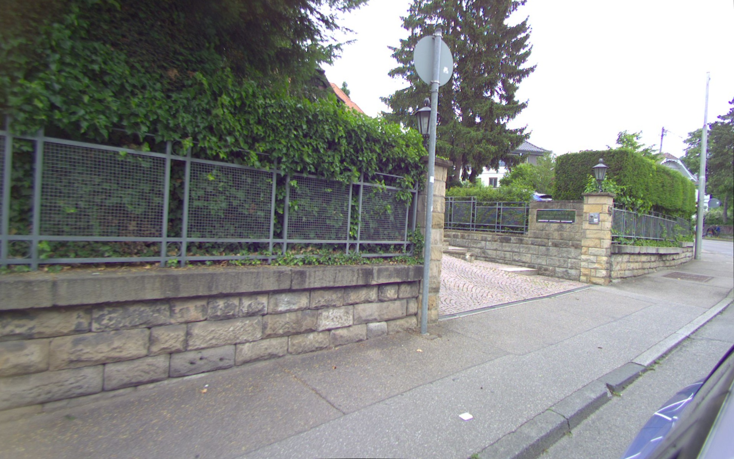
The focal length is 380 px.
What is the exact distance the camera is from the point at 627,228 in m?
10.1

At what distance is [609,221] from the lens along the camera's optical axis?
8.96 meters

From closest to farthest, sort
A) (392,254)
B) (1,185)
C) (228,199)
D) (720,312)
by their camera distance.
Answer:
1. (1,185)
2. (228,199)
3. (392,254)
4. (720,312)

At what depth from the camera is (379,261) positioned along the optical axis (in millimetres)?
4447

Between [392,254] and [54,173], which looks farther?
[392,254]

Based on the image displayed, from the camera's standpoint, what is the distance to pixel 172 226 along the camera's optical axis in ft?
10.8

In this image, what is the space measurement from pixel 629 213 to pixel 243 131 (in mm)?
10408

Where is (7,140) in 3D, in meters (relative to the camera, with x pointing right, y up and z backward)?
(-2.27, 0.52, -2.43)

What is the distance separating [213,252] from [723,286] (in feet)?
38.8

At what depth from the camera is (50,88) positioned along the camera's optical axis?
101 inches

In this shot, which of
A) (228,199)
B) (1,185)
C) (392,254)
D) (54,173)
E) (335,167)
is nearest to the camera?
(1,185)

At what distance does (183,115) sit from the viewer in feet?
9.97

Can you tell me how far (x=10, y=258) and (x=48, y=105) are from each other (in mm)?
1008

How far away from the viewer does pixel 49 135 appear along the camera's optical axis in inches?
100

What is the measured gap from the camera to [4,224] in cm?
258

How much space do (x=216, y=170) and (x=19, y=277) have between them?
1.49 metres

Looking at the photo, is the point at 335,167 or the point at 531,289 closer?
the point at 335,167

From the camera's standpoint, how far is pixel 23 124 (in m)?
2.46

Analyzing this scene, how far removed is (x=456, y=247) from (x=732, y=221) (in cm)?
5835

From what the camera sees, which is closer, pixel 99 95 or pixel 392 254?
pixel 99 95

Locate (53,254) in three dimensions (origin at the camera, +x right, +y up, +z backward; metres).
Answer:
(-2.15, -0.20, -2.64)

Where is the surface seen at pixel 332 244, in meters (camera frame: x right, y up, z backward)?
(-0.33, -0.21, -4.20)

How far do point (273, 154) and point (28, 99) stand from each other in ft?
5.79
